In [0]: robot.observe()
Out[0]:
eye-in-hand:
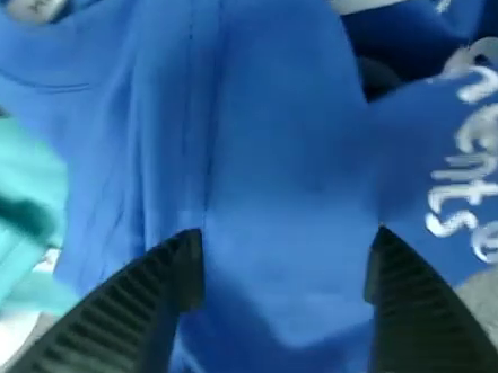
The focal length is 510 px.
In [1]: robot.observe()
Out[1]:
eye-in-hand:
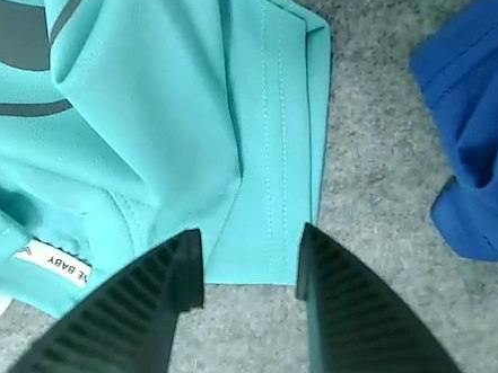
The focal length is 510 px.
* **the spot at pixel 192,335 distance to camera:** 9.2 inches
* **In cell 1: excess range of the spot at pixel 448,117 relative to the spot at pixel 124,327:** 3.8 inches
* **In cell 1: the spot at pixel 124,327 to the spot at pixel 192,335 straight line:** 5.7 inches
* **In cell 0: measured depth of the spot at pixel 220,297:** 5.8 inches
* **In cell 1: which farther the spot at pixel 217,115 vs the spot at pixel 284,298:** The spot at pixel 284,298
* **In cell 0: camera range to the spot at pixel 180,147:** 4.9 inches
